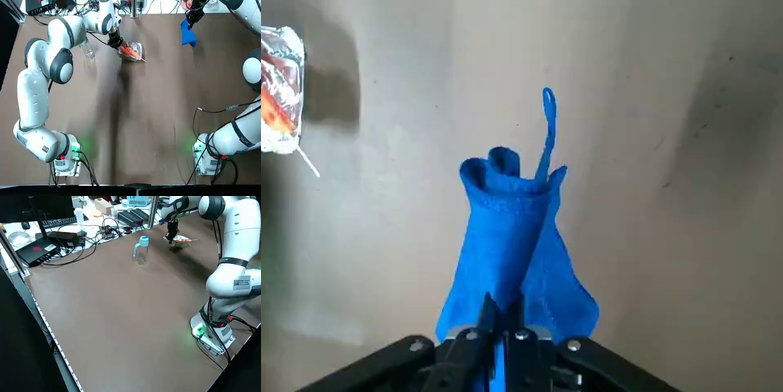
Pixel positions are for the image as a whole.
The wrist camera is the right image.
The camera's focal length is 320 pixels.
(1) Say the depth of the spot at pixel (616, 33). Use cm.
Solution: ~38.8 cm
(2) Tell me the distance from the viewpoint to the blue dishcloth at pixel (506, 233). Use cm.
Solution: ~14.8 cm
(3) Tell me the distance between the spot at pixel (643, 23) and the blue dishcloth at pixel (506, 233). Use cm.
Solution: ~36.1 cm
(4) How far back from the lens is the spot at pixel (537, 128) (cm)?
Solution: ~43.7 cm
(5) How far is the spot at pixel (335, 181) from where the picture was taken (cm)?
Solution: ~50.1 cm
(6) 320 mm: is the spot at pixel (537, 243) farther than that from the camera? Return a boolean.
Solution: False
